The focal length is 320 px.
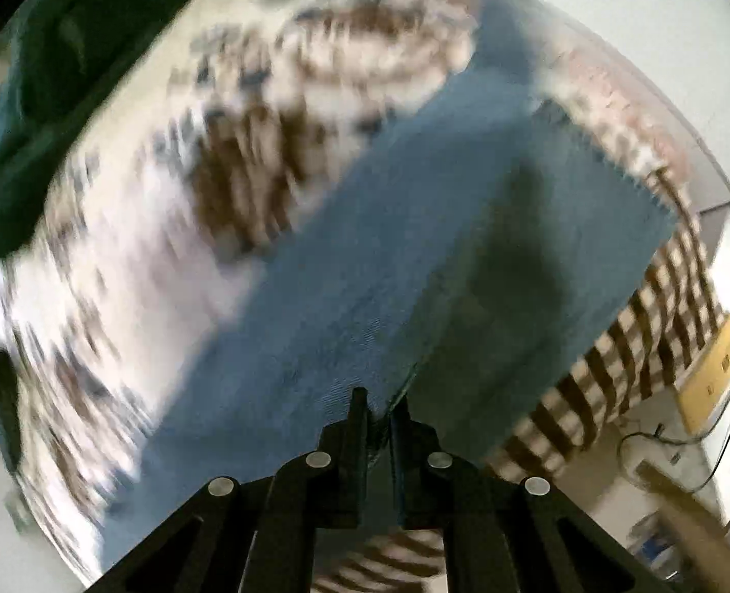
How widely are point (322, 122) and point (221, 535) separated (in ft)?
0.963

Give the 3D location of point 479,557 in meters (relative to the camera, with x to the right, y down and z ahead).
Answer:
(0.020, 0.045, 0.037)

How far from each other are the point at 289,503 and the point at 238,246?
0.241m

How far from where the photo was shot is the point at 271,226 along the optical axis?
0.252 m

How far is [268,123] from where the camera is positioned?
0.259 meters

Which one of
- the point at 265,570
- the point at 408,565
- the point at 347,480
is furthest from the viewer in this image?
the point at 408,565

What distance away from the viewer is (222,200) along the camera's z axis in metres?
0.263

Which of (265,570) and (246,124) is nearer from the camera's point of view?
(265,570)

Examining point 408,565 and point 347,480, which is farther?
point 408,565

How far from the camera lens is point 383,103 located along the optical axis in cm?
24.2

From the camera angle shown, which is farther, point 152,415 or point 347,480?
point 152,415

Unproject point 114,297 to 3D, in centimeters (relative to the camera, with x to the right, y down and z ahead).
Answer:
(-30.8, -0.5, 29.0)

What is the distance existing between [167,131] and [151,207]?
9.9 cm

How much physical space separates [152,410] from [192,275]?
0.544ft

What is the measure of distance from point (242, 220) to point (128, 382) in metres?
0.252

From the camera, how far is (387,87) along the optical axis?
0.244 metres

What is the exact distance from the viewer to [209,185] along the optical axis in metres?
0.266

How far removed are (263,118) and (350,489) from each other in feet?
1.027

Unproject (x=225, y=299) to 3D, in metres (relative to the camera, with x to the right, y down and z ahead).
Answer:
(-0.125, 0.001, 0.257)

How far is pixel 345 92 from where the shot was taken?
24.9cm

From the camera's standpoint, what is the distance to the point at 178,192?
27.2 cm

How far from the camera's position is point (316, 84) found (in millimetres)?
254

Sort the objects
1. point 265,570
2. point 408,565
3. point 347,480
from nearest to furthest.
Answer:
point 265,570
point 347,480
point 408,565
